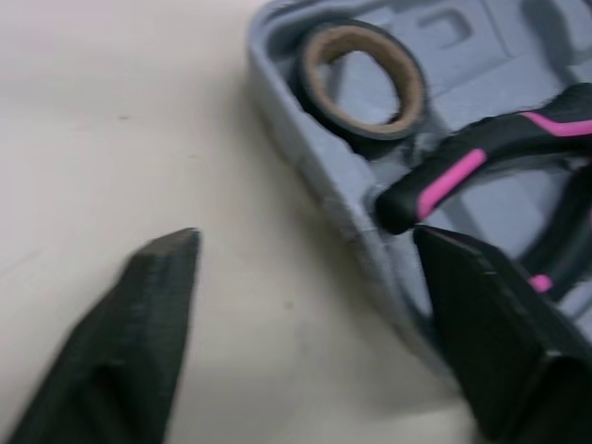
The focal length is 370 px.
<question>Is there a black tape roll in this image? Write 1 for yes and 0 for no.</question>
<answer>1</answer>
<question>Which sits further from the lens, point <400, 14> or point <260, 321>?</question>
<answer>Point <400, 14></answer>
